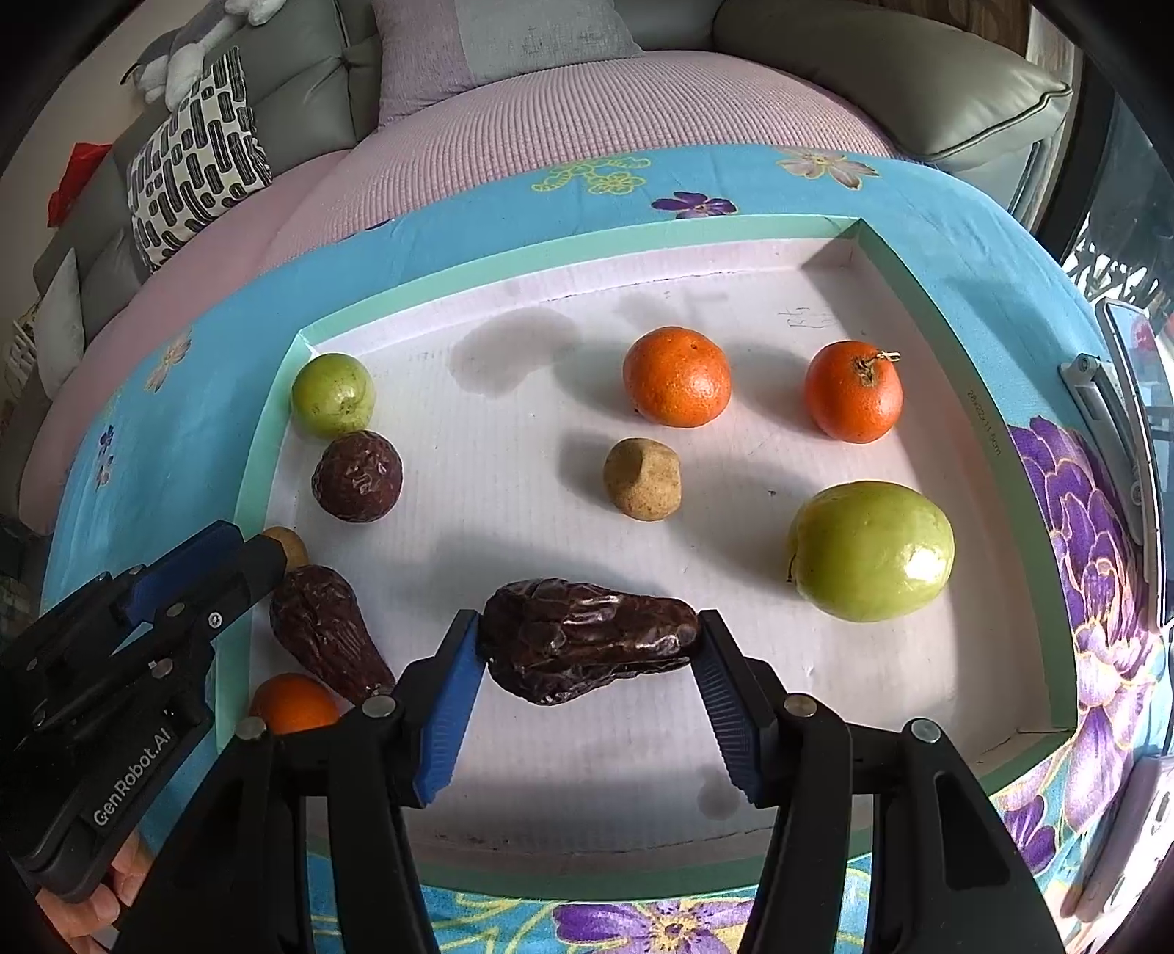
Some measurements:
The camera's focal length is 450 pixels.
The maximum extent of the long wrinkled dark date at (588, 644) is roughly 5.4 cm.
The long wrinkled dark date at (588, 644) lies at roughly 9.9 cm from the camera.
